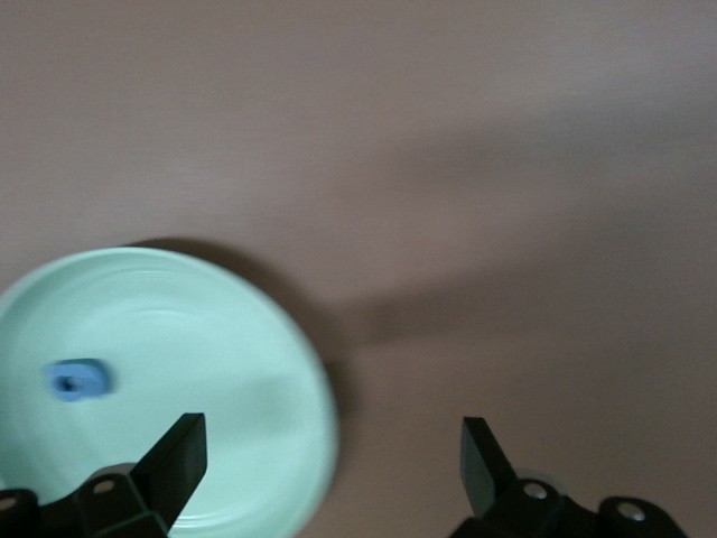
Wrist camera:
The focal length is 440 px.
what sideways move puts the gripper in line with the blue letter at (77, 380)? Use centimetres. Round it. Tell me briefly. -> From here, 15 centimeters to the left.
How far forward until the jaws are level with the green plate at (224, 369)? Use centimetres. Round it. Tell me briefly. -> Approximately 9 centimeters.
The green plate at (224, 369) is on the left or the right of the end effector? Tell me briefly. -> It's left for the green plate at (224, 369).
